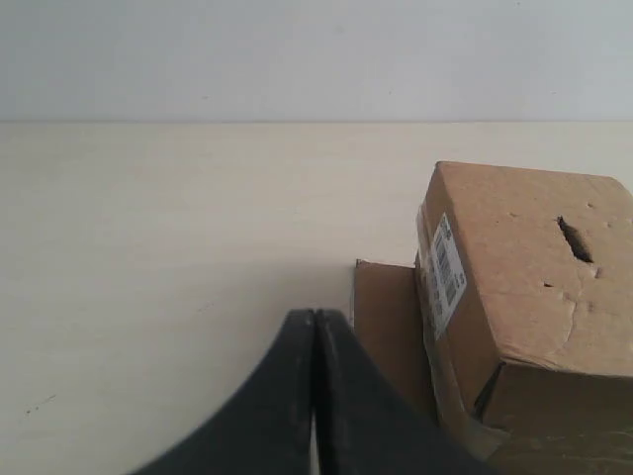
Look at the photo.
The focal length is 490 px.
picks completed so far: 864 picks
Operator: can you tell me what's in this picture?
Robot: a worn brown cardboard box with a hole in its top sits on a pale, plain surface, with a dark pointed gripper poking in from the bottom edge.
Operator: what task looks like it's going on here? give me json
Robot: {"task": "unclear, maybe reaching toward or handling a cardboard box", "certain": false}
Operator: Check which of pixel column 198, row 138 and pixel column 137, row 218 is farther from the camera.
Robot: Pixel column 198, row 138.
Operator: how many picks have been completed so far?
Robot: 864 picks have been completed so far.
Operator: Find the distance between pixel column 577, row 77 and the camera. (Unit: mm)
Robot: ~687 mm.
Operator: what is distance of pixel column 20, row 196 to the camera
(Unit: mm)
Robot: ~480 mm.
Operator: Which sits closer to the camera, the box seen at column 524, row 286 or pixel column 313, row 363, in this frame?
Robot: Pixel column 313, row 363.
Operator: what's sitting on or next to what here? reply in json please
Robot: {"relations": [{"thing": "cardboard box", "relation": "on", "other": "pale surface"}, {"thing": "flat brown piece", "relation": "next to", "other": "cardboard box"}]}
